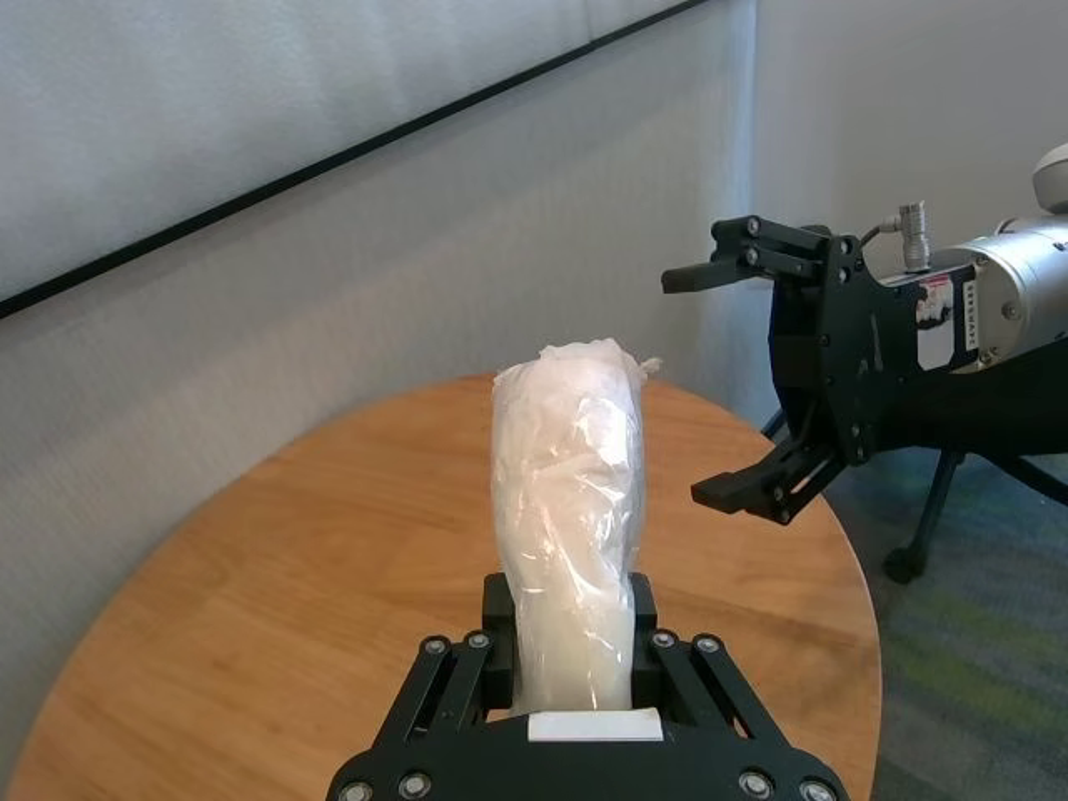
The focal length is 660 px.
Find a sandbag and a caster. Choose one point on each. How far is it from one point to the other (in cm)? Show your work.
Sandbag: pixel (568, 503), depth ≈ 15.6 cm
Caster: pixel (905, 564), depth ≈ 121.7 cm
Difference in the image plane ≈ 75.1 cm
Depth difference = 121.7 − 15.6 = 106.1 cm
Total distance = √(difference in the image plane² + depth difference²) = √(75.1² + 106.1²) = 130.0 cm
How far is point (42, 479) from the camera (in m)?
0.549
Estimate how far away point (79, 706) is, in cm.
47.9
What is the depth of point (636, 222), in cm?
104.1
